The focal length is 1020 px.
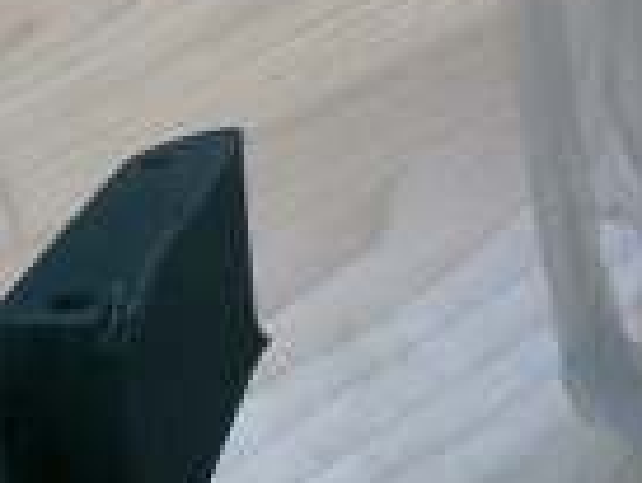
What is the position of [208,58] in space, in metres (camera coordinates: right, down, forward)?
(-0.025, -0.042, 0.237)

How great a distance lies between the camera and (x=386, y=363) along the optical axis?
0.596 ft

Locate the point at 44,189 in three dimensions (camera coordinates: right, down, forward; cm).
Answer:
(-5.7, -1.1, 22.4)

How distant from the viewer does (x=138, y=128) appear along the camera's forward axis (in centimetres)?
22.9

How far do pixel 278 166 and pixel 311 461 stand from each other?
0.217 ft

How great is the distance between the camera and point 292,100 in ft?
0.734

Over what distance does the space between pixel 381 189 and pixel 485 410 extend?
2.09 inches

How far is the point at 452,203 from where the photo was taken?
7.83 inches

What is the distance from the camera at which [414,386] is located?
17.8 cm

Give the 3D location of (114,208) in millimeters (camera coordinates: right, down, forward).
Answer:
(-18, -3, 96)

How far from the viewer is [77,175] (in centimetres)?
22.4

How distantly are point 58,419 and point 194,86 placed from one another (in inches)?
6.33

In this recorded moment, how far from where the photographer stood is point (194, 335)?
0.094 meters

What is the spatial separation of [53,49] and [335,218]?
0.297 feet

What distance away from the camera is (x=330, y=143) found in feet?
0.705

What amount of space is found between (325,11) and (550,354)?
0.342 ft

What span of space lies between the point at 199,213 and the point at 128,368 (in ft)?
0.070

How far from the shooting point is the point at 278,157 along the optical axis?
0.216m
